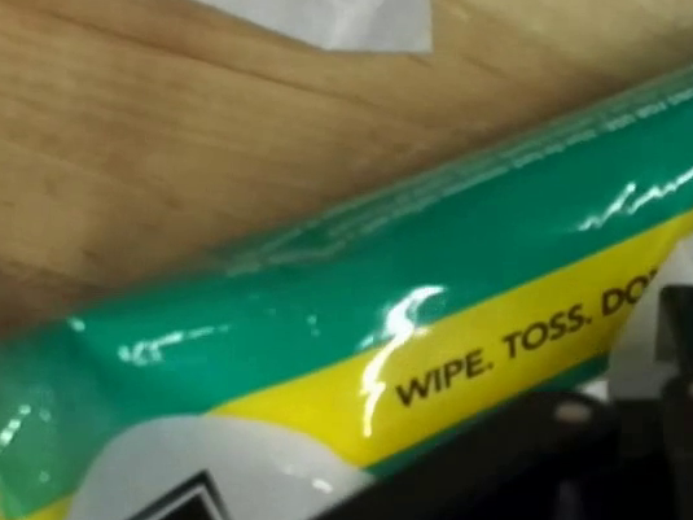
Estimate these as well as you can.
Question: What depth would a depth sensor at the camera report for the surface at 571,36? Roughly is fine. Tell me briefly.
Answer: Roughly 204mm.

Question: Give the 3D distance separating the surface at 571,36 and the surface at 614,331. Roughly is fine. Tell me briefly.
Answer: About 72mm apart.

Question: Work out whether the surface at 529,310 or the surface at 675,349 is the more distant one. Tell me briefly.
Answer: Farther: the surface at 529,310

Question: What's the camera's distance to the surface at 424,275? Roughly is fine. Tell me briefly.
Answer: 161mm from the camera.

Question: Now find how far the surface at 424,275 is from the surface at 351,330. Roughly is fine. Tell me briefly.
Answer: Just about 15mm.

